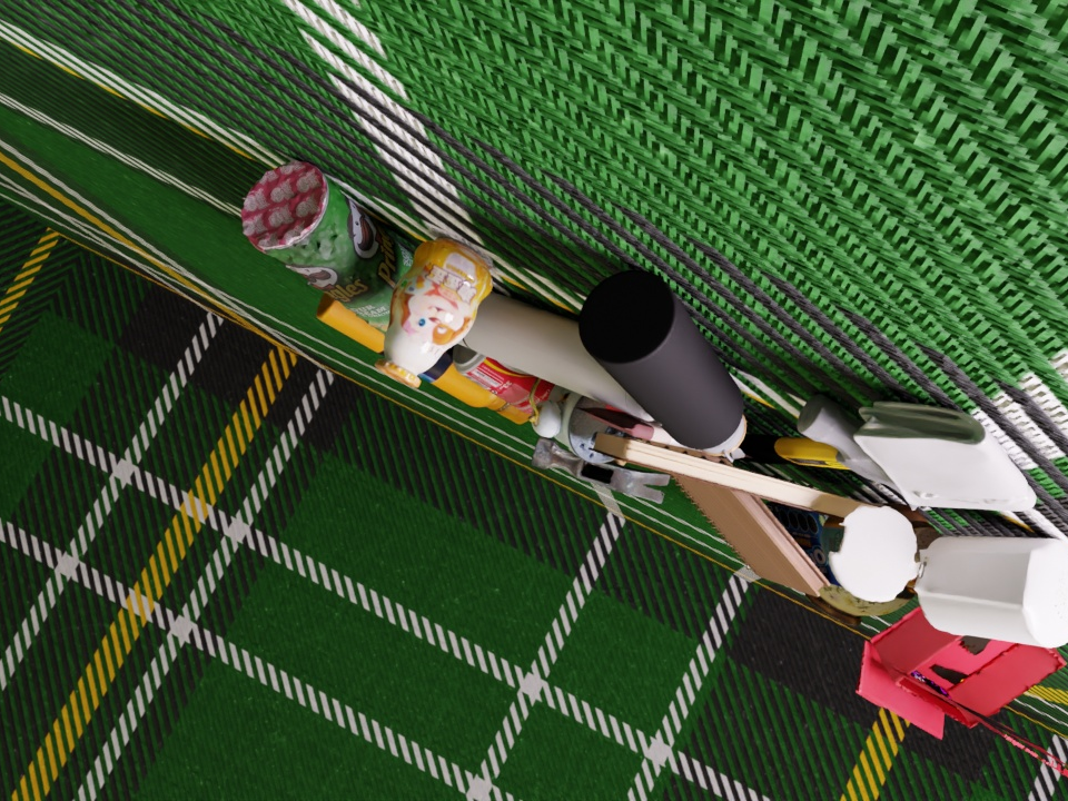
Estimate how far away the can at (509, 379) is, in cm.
96.2
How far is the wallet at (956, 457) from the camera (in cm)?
61.3
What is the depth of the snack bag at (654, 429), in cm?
80.7
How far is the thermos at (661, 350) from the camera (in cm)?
69.1
